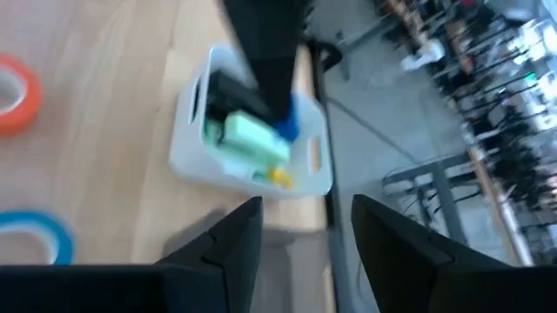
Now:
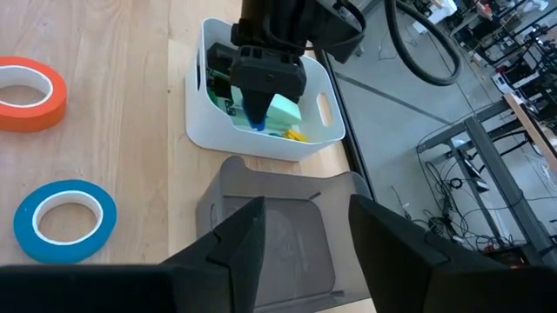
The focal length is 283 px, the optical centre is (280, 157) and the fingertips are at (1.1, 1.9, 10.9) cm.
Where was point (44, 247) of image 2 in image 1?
out of view
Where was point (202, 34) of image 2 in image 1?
[208, 63]
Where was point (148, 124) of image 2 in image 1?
[128, 144]
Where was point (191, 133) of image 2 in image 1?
[173, 162]
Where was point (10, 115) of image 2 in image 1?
out of view
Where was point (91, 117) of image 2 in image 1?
[65, 127]
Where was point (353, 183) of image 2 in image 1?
[327, 237]
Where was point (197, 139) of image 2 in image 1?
[179, 169]
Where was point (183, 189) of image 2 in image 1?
[153, 225]
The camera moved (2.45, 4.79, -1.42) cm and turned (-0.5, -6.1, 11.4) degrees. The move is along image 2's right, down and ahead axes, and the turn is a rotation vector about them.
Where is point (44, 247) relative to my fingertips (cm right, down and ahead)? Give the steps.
Same point in image 1: out of view, so can't triangulate
Depth by eye ≈ 19.7 cm
Right of the camera ≈ -16.6 cm
Down from the camera ≈ 6.3 cm
Offset = (right, down, depth) − fingertips = (-16.6, 6.3, 19.7) − (1.1, 1.9, 10.9) = (-17.7, 4.4, 8.8) cm
Is that point where the fingertips would close? no
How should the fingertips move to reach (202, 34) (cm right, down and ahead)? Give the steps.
Same point in image 1: (208, 63)
Lens distortion: small
Without the rotation = (208, 63) rotated by (0.5, 6.1, -11.4) degrees = (222, 75)
Parallax in y = 75 − 34 = 41 px
Pixels from centre = 75 − 157 = -82 px
Depth = (focal length × move down − pixels from centre × move ahead) ÷ parallax = (283 × 4.79 − (-82) × (-1.42)) ÷ 41 = (1355.57 − 116.44) ÷ 41 = 1239.13 ÷ 41 = 30.2 cm
Right of the camera ≈ -8.4 cm
Down from the camera ≈ -13.3 cm
Offset = (right, down, depth) − fingertips = (-8.4, -13.3, 30.2) − (1.1, 1.9, 10.9) = (-9.5, -15.2, 19.3) cm
Is that point where the fingertips would close? no
